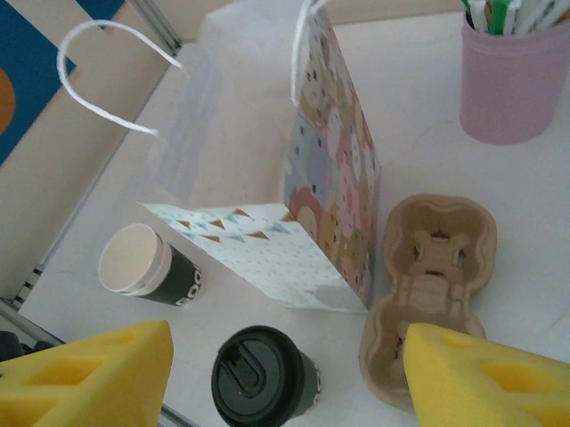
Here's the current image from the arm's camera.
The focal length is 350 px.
Measuring the cup carrier at x=432, y=285's sideways offset from the gripper along the camera's left-to-right axis, is it positive or negative?

Positive

If the camera turned toward the stick holder at x=512, y=84 and badly overshot, from which edge of the view would the stick holder at x=512, y=84 leave, left or right?

Left

Would pushing the lidless cup at x=142, y=262 to the right, as seen from the camera, move it toward the takeout coffee at x=258, y=375?

Yes

If this photo were turned upside down, would the lidless cup at x=142, y=262 show up to the right or left of the takeout coffee at x=258, y=375?

Right

